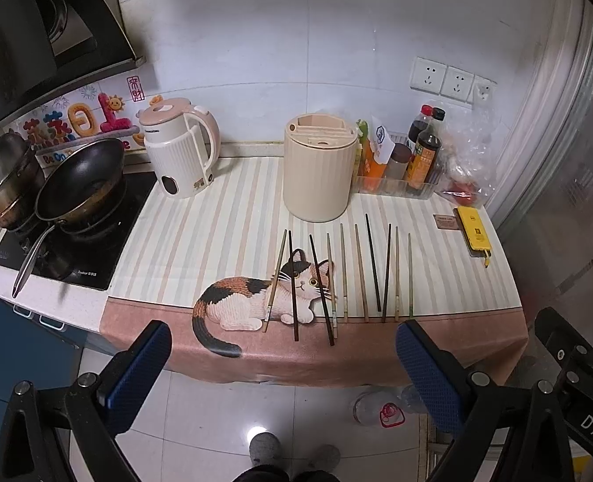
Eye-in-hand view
1. Camera distance of the surface at <83, 244>? Roughly is fine.
roughly 57 cm
2. Depth to the surface at <86, 142>, please. Roughly is fine.
roughly 70 cm
3. I'd like the distance from the camera to the surface at <222, 35>. Roughly is fine.
roughly 51 cm
4. please estimate depth for the surface at <408, 400>
Roughly is fine.
roughly 93 cm
